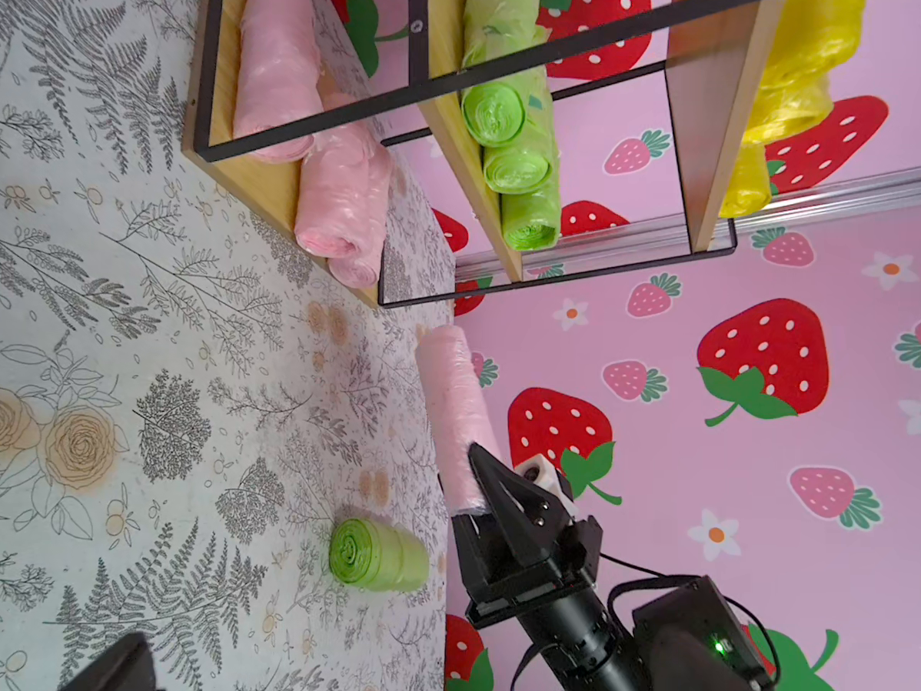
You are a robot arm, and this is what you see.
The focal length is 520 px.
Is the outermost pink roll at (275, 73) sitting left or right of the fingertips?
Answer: left
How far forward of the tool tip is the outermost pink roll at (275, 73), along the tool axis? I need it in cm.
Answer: 34.6
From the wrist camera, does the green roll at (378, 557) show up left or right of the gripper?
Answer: left
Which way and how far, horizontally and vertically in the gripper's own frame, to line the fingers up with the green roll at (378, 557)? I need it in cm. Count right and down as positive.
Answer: (-3.0, 25.7)
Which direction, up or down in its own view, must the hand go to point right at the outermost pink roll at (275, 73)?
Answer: up
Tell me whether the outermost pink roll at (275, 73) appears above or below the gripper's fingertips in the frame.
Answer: above
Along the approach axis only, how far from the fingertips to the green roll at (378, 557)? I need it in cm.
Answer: 26.4
